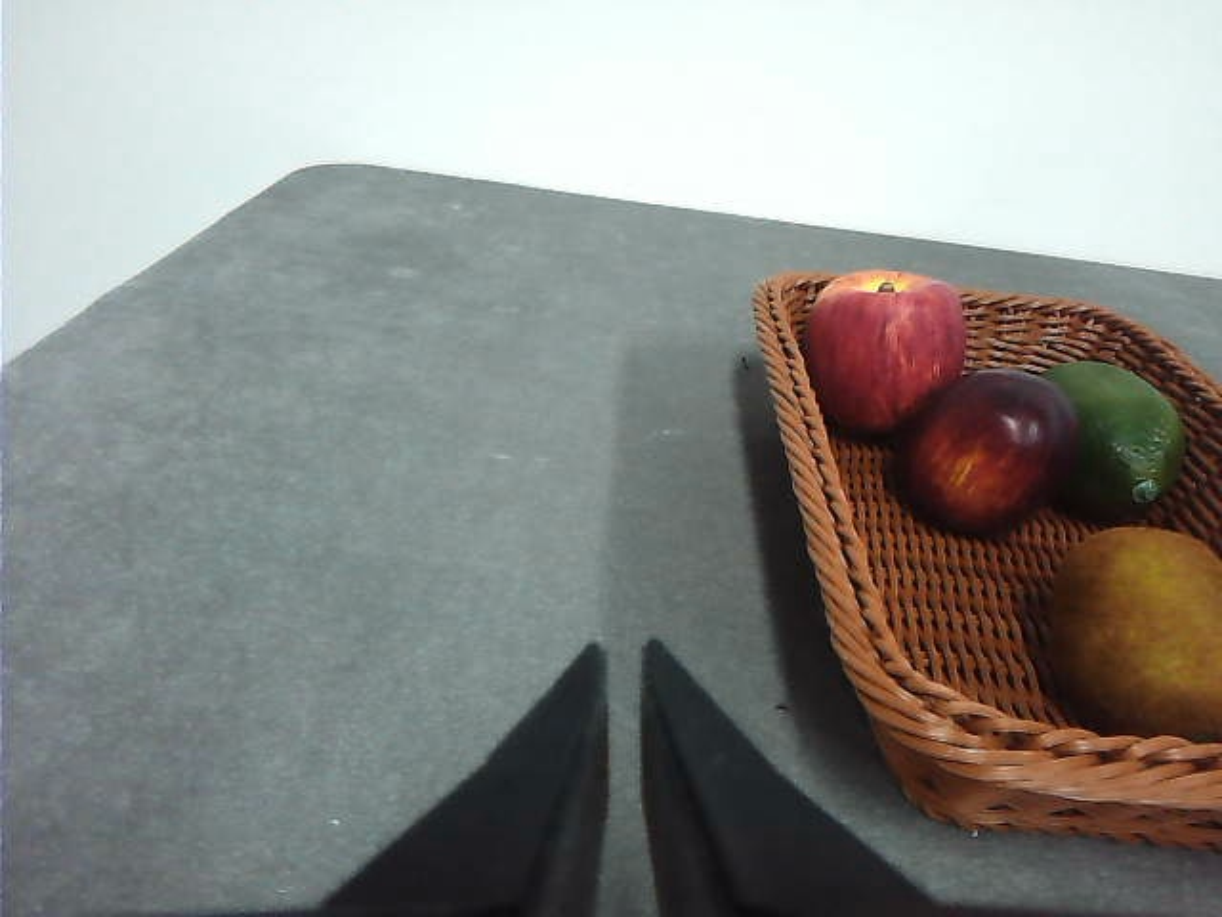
Tell me if the dark purple fruit located at column 990, row 447 would slide into a 3.1 cm opening without touching the sides. Return a boolean.
false
Can you tell me whether the yellowish fruit or the green fruit located at column 1123, row 432 is closer to the camera?
yellowish fruit
How much distance lies between the dark purple fruit located at column 990, row 447 and the yellowish fruit located at column 1140, row 631, point to point? (in cm) Just the number.
8.9
